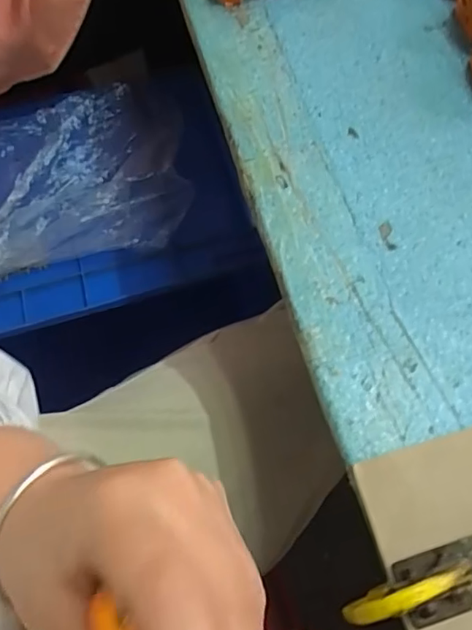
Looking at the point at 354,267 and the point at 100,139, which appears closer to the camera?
the point at 354,267

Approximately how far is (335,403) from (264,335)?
0.657 feet

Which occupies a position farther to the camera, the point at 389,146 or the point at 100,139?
the point at 100,139

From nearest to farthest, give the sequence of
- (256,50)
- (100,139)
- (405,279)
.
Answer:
(405,279), (256,50), (100,139)

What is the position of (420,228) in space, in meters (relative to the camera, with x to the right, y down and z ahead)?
(0.123, -0.058, 0.355)

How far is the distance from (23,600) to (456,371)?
0.244 m

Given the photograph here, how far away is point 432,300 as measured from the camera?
0.337 meters

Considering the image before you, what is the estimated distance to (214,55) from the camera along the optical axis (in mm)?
419

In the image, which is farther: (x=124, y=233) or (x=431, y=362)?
(x=124, y=233)

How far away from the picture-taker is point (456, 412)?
310 mm

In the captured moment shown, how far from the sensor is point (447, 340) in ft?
1.073

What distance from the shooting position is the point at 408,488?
0.295 meters

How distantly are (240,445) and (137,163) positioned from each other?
0.356 metres

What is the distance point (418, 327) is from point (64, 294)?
420mm

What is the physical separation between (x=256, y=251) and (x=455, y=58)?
27.0 cm

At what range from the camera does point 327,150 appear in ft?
1.248

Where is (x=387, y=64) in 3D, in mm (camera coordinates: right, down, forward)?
(120, -199, 410)

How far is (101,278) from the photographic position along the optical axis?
616mm

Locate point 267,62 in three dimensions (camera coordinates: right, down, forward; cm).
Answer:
(2.5, -20.1, 41.2)

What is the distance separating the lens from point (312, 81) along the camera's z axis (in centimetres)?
40.6

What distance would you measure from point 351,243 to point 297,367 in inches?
6.95

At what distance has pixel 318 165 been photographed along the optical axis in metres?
0.375

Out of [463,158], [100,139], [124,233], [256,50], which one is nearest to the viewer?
[463,158]
